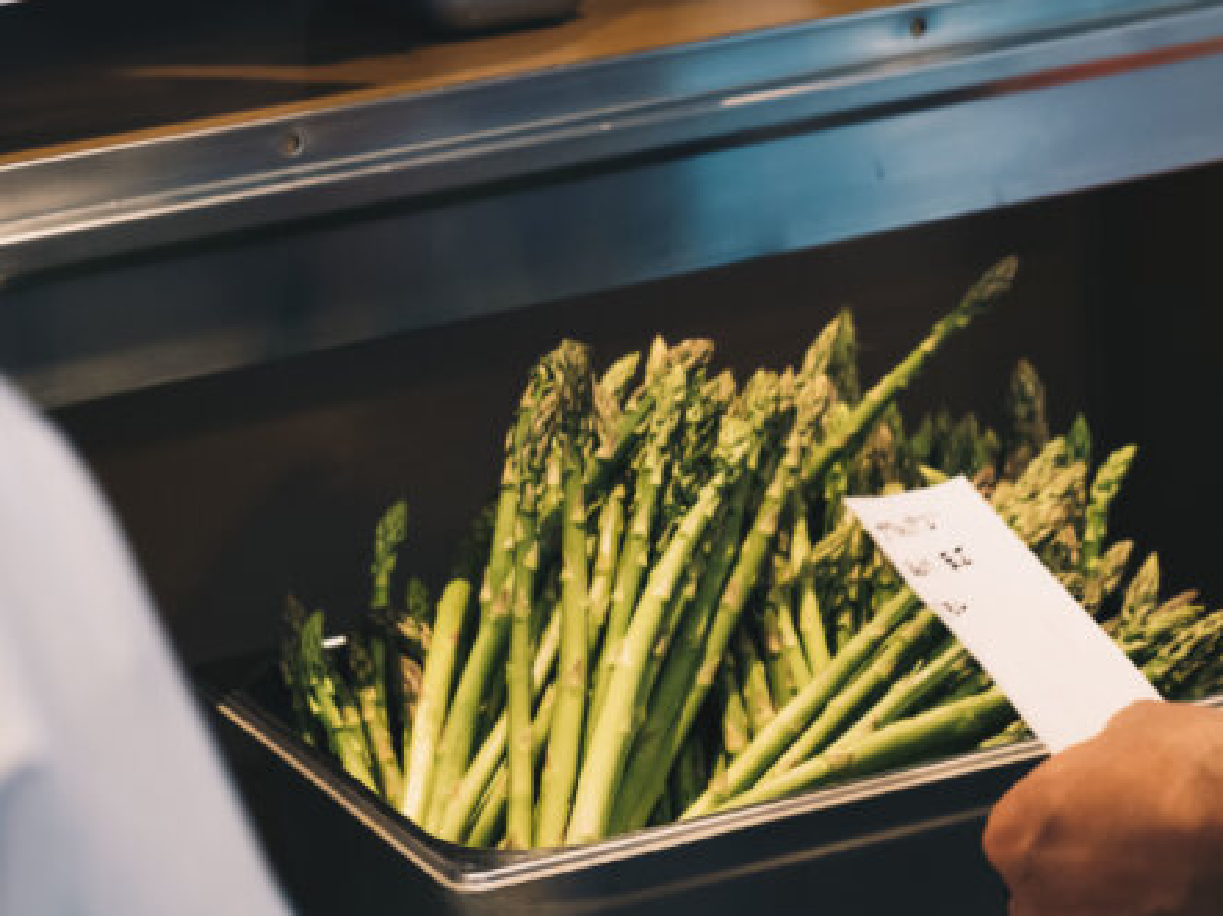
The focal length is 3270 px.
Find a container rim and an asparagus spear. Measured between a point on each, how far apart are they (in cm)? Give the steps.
Container rim: pixel (629, 845), depth ≈ 94.8 cm
Asparagus spear: pixel (493, 601), depth ≈ 109.3 cm
Offset in the image plane ≈ 9.0 cm
Depth offset = 109.3 - 94.8 = 14.5 cm
Straight-line distance = sqrt(offset in the image plane^2 + depth offset^2) = sqrt(9.0^2 + 14.5^2) = 17.1 cm
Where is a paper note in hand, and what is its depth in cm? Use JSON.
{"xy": [1005, 610], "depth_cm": 99.2}
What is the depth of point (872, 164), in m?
1.127
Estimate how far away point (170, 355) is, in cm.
102.2
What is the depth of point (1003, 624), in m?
0.984
